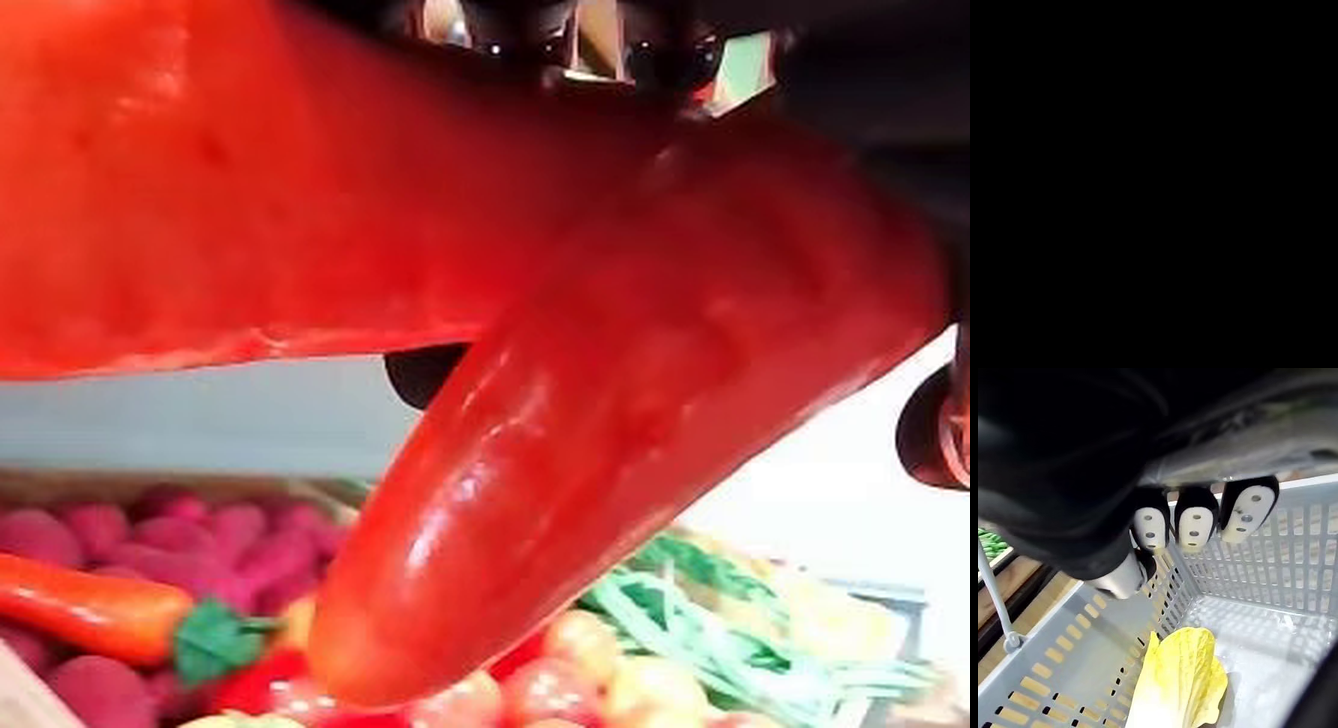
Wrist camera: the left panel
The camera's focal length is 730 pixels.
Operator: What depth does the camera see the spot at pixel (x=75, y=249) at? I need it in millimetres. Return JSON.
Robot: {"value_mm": 71}
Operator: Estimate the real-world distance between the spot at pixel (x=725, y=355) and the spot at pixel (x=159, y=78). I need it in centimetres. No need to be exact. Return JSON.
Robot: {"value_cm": 6}
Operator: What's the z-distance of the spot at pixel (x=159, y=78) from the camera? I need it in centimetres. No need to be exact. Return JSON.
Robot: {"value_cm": 7}
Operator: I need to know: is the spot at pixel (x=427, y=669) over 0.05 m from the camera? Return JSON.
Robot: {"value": true}
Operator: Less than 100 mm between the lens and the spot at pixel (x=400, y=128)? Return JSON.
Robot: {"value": true}
